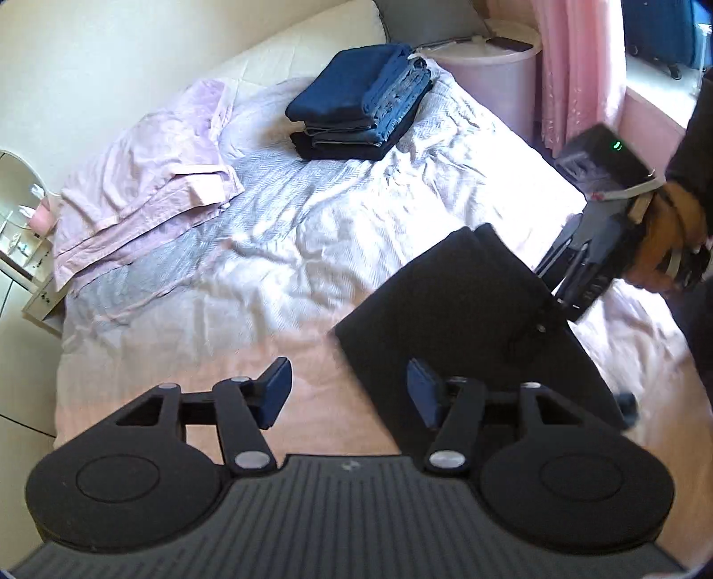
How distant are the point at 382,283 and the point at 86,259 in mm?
873

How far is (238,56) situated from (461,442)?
3.749 feet

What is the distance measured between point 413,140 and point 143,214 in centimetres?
66.3

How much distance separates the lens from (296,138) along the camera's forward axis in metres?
0.743

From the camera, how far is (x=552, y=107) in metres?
0.933

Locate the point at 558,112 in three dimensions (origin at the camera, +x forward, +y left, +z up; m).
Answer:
(0.939, -0.773, 0.670)

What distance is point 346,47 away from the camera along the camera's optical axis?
2.711 feet

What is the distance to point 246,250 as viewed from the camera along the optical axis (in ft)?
2.121

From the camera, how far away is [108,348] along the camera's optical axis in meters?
0.683

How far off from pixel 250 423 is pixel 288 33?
111.0cm

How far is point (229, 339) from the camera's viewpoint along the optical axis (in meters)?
0.566

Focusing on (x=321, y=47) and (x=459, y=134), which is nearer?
(x=459, y=134)

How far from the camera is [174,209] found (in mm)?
701

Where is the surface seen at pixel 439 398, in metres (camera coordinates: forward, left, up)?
(0.094, -0.026, -0.032)

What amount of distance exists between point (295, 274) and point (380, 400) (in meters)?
0.275

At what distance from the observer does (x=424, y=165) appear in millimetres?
593

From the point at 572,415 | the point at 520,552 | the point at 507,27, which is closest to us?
the point at 520,552

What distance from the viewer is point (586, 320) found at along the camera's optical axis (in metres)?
0.351

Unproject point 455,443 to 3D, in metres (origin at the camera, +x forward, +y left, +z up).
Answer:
(0.067, -0.023, -0.034)

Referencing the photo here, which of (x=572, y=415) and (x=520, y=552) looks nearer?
(x=520, y=552)

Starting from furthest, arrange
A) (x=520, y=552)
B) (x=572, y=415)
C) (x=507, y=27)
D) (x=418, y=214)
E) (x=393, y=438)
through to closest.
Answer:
(x=507, y=27), (x=418, y=214), (x=393, y=438), (x=572, y=415), (x=520, y=552)

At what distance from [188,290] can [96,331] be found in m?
0.375

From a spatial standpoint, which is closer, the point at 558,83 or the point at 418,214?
the point at 418,214
